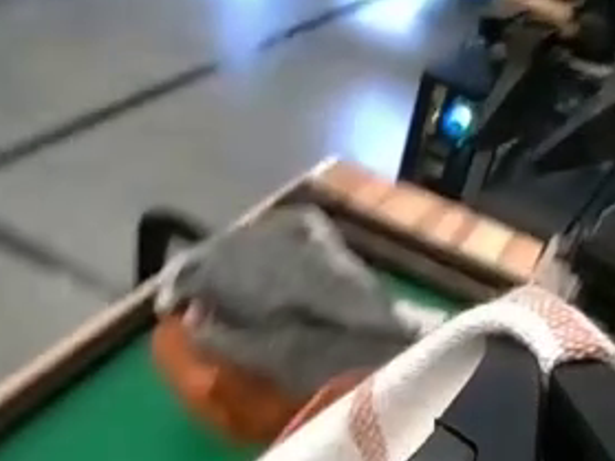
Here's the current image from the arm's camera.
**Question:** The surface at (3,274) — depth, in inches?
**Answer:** I'd say 81.9 in.

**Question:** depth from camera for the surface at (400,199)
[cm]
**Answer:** Somewhere near 92.7 cm.

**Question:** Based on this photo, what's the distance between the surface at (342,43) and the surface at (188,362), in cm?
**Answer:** It comes to 360.1 cm.

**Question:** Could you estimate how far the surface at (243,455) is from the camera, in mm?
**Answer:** Approximately 585 mm.

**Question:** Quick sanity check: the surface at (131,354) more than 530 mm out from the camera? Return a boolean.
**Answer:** True

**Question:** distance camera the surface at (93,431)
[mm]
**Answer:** Maybe 595 mm.

